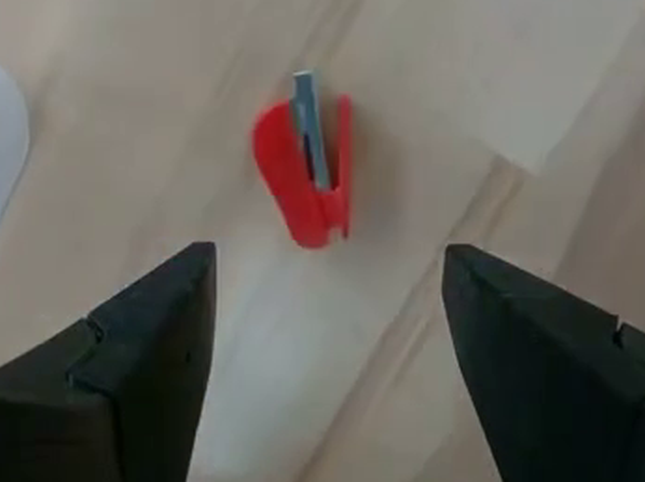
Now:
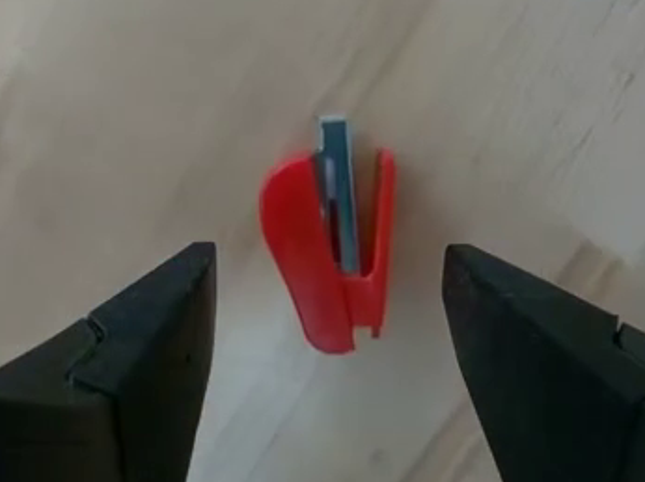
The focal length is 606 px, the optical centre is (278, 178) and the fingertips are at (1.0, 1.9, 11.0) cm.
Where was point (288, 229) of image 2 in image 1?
[273, 160]
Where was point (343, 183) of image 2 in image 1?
[313, 121]
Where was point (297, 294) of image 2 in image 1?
[284, 207]
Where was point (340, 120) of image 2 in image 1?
[307, 73]
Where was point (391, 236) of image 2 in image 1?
[351, 159]
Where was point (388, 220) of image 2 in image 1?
[348, 147]
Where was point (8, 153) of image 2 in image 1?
[53, 120]
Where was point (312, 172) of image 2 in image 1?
[289, 115]
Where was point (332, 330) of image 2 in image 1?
[312, 231]
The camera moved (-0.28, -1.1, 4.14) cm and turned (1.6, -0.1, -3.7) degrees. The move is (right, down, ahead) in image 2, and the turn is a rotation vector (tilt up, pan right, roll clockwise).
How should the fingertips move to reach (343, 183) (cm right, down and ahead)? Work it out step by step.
In image 1: (313, 121)
Lens distortion: small
With the camera's turn undone = (313, 121) rotated by (-1.6, 0.1, 3.7) degrees = (317, 140)
Parallax in y = 140 - 183 = -43 px
Pixels from centre = 140 - 178 = -38 px
Depth = (focal length · move down - pixels from centre · move ahead) / parallax = (606 · (-1.1) - (-38) · 4.14) / (-43) = (-666.6 - (-157.32)) / (-43) = -509.28 / (-43) = 11.8 cm
Right of the camera = (x - centre x) · depth / focal length = (343 - 278) · 11.8 / 606 = 1.3 cm
Down from the camera = (y - centre y) · depth / focal length = (183 - 178) · 11.8 / 606 = 0.1 cm
Offset = (right, down, depth) - fingertips = (1.3, 0.1, 11.8) - (1.0, 1.9, 11.0) = (0.3, -1.8, 0.8) cm
Would closing now pinch that exact spot? no
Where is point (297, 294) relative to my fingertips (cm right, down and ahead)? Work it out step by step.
In image 1: (284, 207)
Lens distortion: small
With the camera's turn undone = (284, 207) rotated by (-1.6, 0.1, 3.7) degrees = (283, 224)
Parallax in y = 224 - 294 = -70 px
Pixels from centre = 224 - 178 = 46 px
Depth = (focal length · move down - pixels from centre · move ahead) / parallax = (606 · (-1.1) - 46 · 4.14) / (-70) = (-666.6 - 190.44) / (-70) = -857.04 / (-70) = 12.2 cm
Right of the camera = (x - centre x) · depth / focal length = (297 - 278) · 12.2 / 606 = 0.4 cm
Down from the camera = (y - centre y) · depth / focal length = (294 - 178) · 12.2 / 606 = 2.3 cm
Offset = (right, down, depth) - fingertips = (0.4, 2.3, 12.2) - (1.0, 1.9, 11.0) = (-0.6, 0.4, 1.2) cm
Would closing now pinch that exact spot? maybe
